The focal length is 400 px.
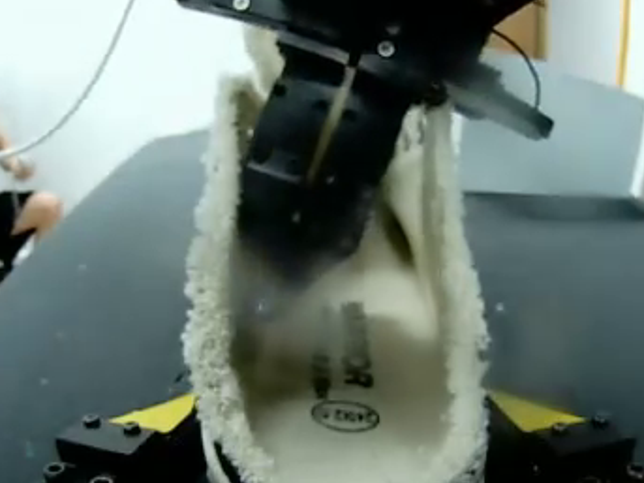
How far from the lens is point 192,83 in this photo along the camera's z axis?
140.7 centimetres

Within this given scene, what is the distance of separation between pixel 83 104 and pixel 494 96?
1703 millimetres

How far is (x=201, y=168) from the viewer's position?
430mm

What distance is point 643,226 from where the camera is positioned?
31.8 cm

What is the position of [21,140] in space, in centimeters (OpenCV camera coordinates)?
(-134.3, -46.4, 135.9)

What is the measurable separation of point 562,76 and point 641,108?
157 millimetres

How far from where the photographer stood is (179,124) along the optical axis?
1463mm

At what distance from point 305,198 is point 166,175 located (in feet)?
1.09

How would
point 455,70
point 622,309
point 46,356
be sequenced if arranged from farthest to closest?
point 622,309
point 46,356
point 455,70

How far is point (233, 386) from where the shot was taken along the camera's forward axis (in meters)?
0.08

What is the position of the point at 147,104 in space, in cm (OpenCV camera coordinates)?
(-69.6, -54.5, 141.0)

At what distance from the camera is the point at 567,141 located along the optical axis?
14.47 inches

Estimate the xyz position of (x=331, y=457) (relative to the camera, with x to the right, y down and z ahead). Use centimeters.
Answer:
(0.1, 4.8, 8.0)

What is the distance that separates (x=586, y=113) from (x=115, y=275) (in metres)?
0.47

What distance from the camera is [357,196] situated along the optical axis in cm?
12.4

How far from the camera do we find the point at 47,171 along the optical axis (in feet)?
4.71

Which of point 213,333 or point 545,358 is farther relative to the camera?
point 545,358

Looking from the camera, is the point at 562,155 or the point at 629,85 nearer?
the point at 562,155

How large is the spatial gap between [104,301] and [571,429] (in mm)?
206

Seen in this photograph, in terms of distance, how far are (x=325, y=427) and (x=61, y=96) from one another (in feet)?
5.84

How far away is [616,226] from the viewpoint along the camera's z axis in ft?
1.02

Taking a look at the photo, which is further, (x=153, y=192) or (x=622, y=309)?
(x=153, y=192)

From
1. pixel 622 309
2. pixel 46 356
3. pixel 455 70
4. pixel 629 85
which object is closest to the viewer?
pixel 455 70
